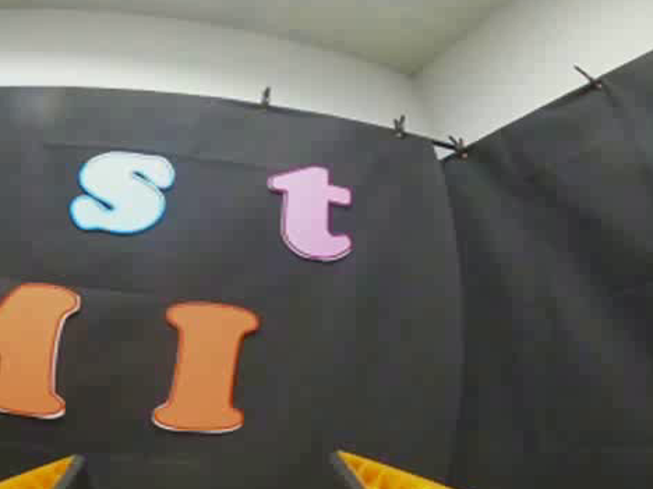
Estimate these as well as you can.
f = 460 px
Input: Tell me how far into the scene pixel (196, 183) sits, measured from the camera. Round it.
Output: Looks like 91 cm.
Input: Distance of pixel (383, 38) from the lens? Round it.
Output: It's roughly 204 cm from the lens.
Input: how far pixel (582, 215) from pixel (80, 333)
Round it.
Output: 102 cm or so.
Input: What's farther from the viewpoint: pixel (176, 421) or pixel (235, 27)?
Output: Pixel (235, 27) is the farther one.
Input: pixel (304, 82) further from lens than pixel (80, 333)
Yes or no?
Output: Yes
Input: Let me know the depth of pixel (582, 215). Round it.
Output: About 86 cm.
Input: What's the straight distance from pixel (176, 421) over to pixel (304, 82)? Round it.
Output: Approximately 172 cm.
